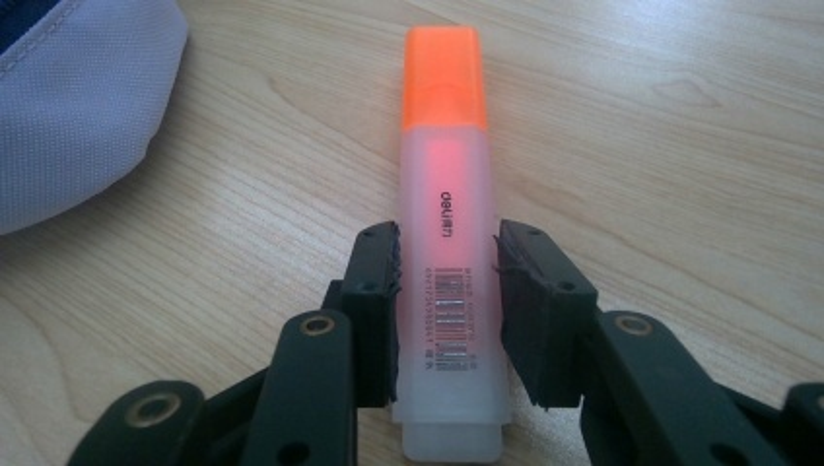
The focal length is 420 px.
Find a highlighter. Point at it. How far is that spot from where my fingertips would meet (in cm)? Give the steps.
Where the fingertips would meet: at (444, 257), depth ~ 11.2 cm
Highlighter: at (449, 410), depth ~ 8.6 cm
Forward = object depth - fingertip depth = 8.6 - 11.2 = -2.6 cm
Right of the fingertips ~ -0.1 cm
Down from the fingertips ~ 3.0 cm
Straight-line distance = sqrt(forward**2 + right**2 + down**2) = sqrt((-2.6)**2 + (-0.1)**2 + 3.0**2) = 4.0 cm
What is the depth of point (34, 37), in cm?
9.6
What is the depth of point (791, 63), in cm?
14.4
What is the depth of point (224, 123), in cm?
13.9
